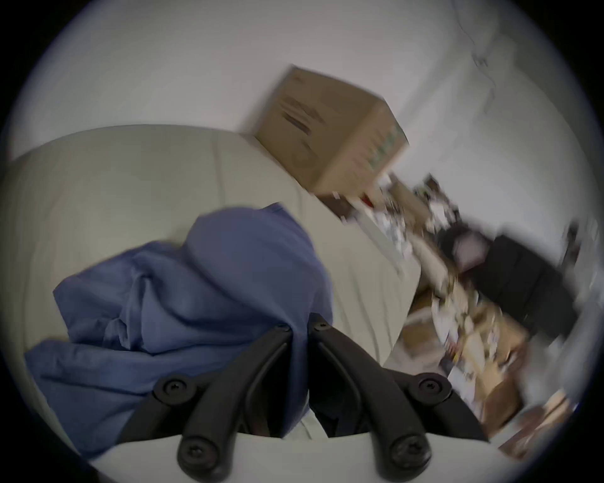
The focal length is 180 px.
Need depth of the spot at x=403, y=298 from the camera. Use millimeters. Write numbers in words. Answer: Five hundred sixty-nine millimetres
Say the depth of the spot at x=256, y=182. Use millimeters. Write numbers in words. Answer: Five hundred seventy-two millimetres
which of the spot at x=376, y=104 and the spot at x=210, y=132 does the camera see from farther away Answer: The spot at x=210, y=132
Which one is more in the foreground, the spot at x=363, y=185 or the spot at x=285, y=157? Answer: The spot at x=285, y=157
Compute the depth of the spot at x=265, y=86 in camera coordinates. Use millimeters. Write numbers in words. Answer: Seven hundred eleven millimetres
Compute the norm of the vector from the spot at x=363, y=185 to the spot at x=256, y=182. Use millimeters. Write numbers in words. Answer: Six hundred eighty-six millimetres
